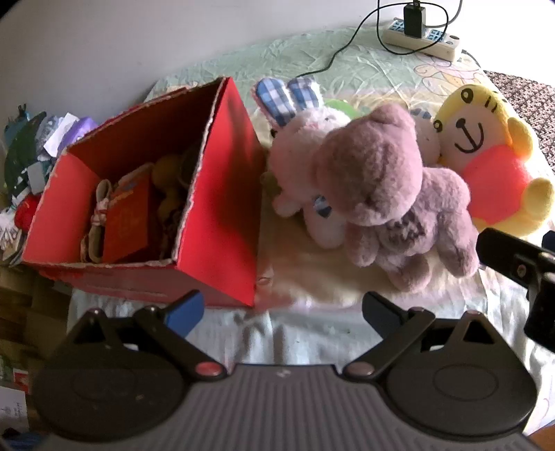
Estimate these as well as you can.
Depth reading at the surface at 285,94? I'd say 7.7 inches.
Along the viewing direction, how far away is the surface at 166,181? About 11.2 inches.
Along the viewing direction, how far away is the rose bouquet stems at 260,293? No rose bouquet stems in view, so I can't say.
Give a pixel on a yellow plush, and its distance along the optical axis in inches. 485,156, 7.0 inches
Please tell me the depth of the open red box at 221,194 as seen from the camera. About 7.6 inches from the camera.
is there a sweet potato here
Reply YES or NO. NO.
Give a pixel on a pink bunny, and its distance along the optical axis in inches. 305,139, 6.9 inches
